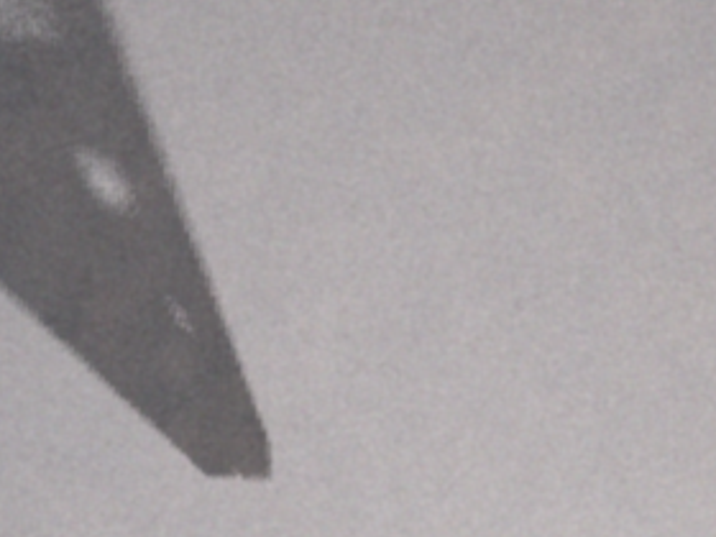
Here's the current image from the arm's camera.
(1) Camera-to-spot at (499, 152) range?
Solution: Estimated at 9.0 centimeters.
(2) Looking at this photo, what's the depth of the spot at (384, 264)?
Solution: About 9.1 centimeters from the camera.
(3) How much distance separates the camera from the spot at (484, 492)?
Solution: I'd estimate 9.5 centimeters.
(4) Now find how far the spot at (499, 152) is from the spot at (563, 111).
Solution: Best guess: 0.9 centimeters.
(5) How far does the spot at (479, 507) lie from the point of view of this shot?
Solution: Around 9.5 centimeters.
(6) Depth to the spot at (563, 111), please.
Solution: The depth is 9.0 centimeters.
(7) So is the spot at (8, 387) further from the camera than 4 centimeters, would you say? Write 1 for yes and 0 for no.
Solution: 1
